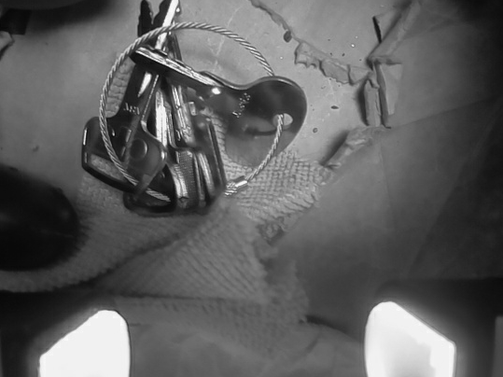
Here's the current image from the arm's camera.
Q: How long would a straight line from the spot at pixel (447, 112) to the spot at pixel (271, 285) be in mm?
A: Roughly 92 mm
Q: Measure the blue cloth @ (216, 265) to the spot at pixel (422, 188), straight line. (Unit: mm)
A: Roughly 87 mm
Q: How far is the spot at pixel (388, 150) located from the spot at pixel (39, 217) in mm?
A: Roughly 110 mm
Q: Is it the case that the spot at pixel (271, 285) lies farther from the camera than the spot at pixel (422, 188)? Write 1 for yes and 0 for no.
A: 0
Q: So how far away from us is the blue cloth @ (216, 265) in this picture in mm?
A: Roughly 72 mm
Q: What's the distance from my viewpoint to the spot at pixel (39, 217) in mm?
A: Roughly 67 mm
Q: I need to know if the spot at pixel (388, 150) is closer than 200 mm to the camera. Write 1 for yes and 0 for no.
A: 1
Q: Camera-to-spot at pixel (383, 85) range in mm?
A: Roughly 107 mm
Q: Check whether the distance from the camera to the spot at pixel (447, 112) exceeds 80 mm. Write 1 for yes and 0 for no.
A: 1
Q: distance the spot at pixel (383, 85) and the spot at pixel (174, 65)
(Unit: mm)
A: Roughly 71 mm
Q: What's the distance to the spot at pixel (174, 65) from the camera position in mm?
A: Roughly 81 mm
